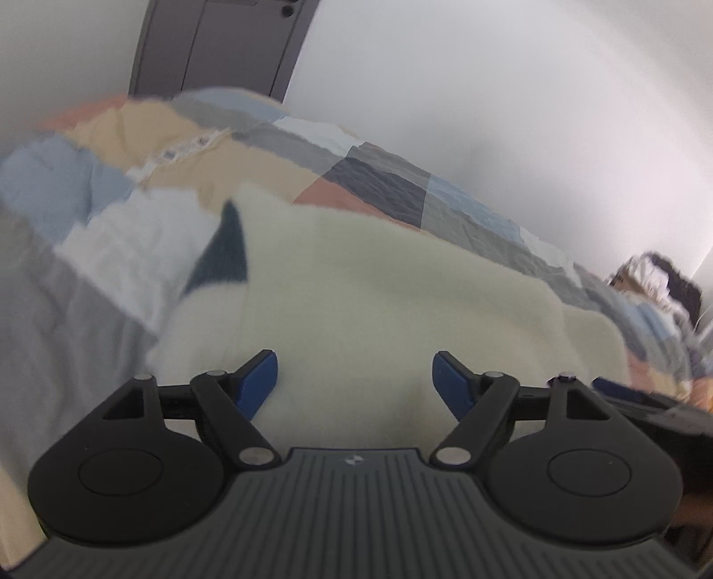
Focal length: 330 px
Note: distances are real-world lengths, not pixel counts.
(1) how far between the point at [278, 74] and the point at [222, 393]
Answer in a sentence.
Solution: The distance is about 1372 millimetres.
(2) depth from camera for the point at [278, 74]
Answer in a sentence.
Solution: It's 1135 millimetres away.
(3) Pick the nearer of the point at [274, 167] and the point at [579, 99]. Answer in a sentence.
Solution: It looks like the point at [274, 167] is nearer.
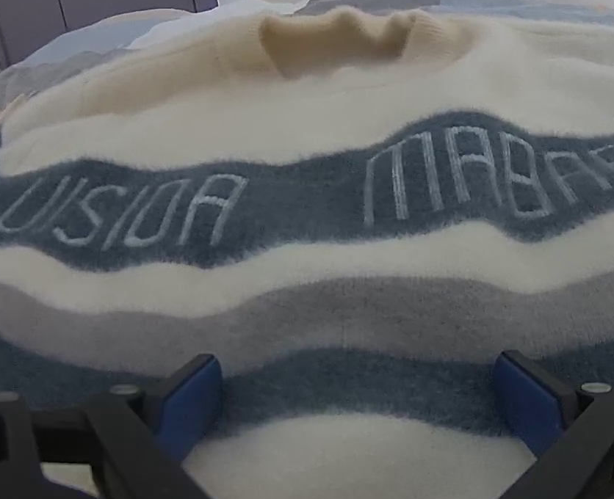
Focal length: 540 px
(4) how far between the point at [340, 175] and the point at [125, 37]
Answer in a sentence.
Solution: The distance is about 547 millimetres.
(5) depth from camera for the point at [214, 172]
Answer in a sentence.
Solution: It's 273 millimetres away.
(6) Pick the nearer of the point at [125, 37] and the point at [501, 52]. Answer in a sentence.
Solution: It looks like the point at [501, 52] is nearer.
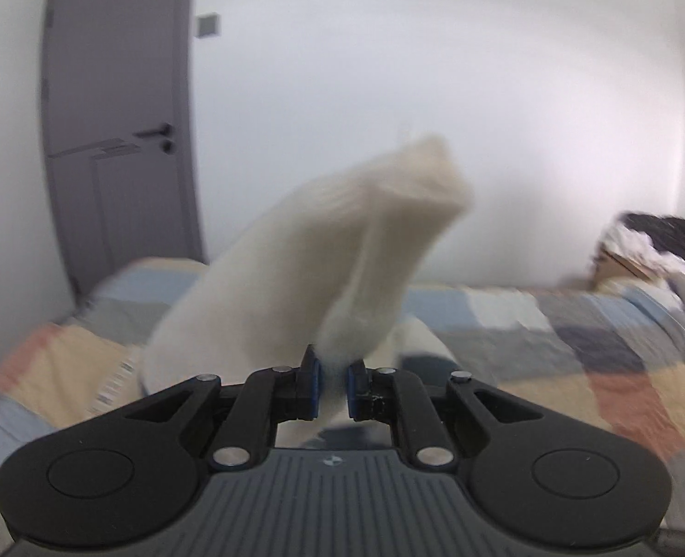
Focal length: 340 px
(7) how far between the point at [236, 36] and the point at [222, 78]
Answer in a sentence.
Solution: The distance is about 159 millimetres.
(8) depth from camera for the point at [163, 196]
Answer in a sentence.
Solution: It's 1199 millimetres away.
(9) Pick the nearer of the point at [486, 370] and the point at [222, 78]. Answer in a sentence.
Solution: It looks like the point at [486, 370] is nearer.
